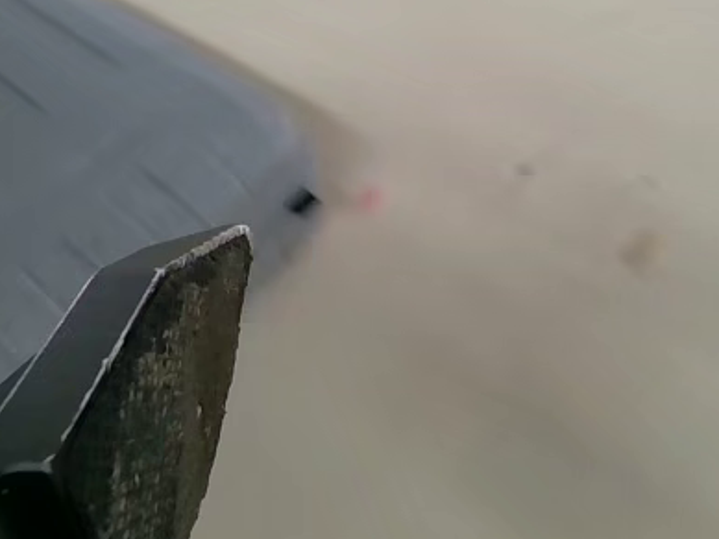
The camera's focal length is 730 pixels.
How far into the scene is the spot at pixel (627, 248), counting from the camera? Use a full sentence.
The z-distance from the camera to the spot at pixel (627, 248) is 18.7cm.
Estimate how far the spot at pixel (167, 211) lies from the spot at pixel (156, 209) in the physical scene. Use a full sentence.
In the real scene, the spot at pixel (156, 209) and the spot at pixel (167, 211) are separated by 0.3cm, point to point.
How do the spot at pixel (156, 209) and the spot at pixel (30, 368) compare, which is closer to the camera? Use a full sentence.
Looking at the spot at pixel (156, 209) and the spot at pixel (30, 368), what sits nearer the lens is the spot at pixel (30, 368).
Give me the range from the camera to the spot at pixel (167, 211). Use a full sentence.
From the viewpoint of this photo, the spot at pixel (167, 211) is 18.3cm away.
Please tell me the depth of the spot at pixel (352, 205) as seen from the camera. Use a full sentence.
Relative to the camera, the spot at pixel (352, 205) sits at a depth of 22.0cm.
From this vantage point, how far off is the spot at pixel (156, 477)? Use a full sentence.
The spot at pixel (156, 477) has a depth from the camera of 7.1cm.
